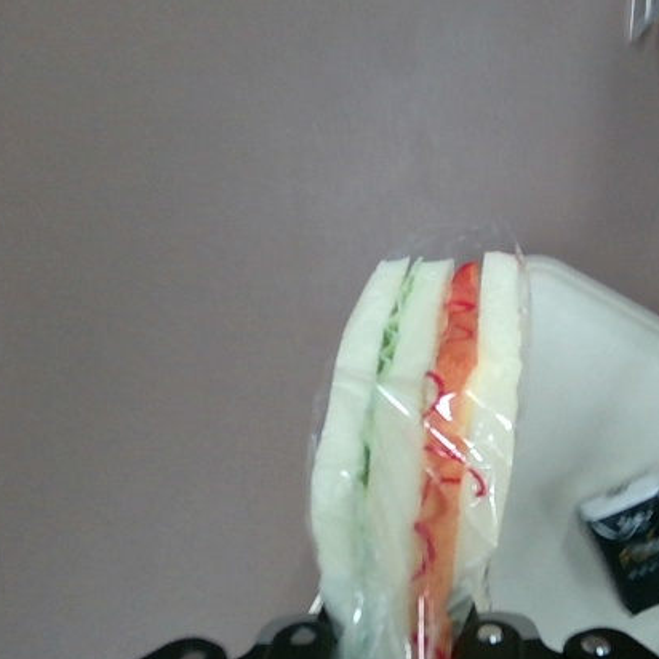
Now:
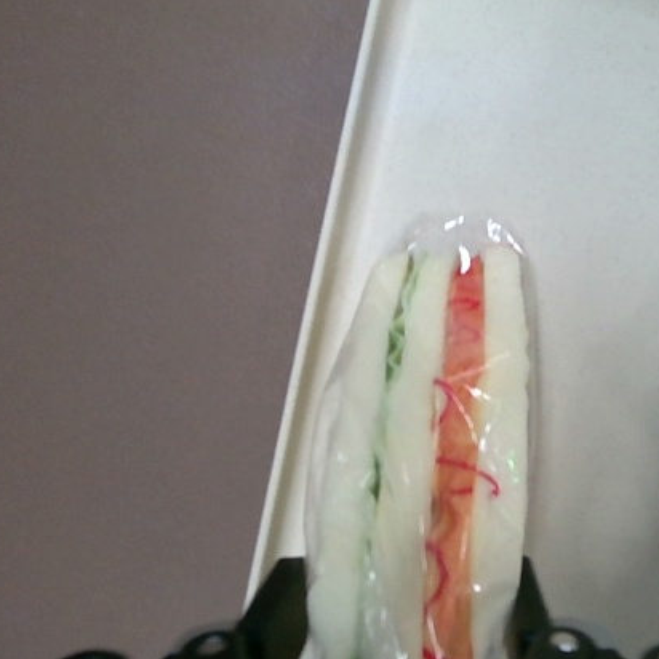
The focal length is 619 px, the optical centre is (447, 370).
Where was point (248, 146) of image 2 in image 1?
hidden
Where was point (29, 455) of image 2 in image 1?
[225, 462]
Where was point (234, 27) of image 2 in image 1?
hidden
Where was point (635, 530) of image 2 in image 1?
[535, 578]
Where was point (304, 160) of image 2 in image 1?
hidden
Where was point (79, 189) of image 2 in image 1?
[295, 332]
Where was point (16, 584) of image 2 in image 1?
[196, 528]
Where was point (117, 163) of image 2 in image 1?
[320, 325]
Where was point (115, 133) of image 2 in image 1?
[324, 310]
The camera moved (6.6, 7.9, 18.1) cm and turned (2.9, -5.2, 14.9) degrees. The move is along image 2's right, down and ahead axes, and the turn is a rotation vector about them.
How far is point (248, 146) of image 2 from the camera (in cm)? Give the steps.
Match in image 1: hidden, so can't triangulate
Depth by eye ≈ 20.4 cm
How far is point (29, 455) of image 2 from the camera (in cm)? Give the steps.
Match in image 1: (225, 462)
Lens distortion: small
Without the rotation = (225, 462) rotated by (-2.9, 5.2, -14.9) degrees = (318, 537)
Disparity in x = 318 - 29 = 289 px
Pixels from centre = 318 - 447 = -129 px
Depth = (focal length · move right - pixels from centre · move ahead) / disparity = (619 · 6.6 - (-129) · 18.1) / 289 = (4085.4 - (-2334.9)) / 289 = 6420.3 / 289 = 22.2 cm
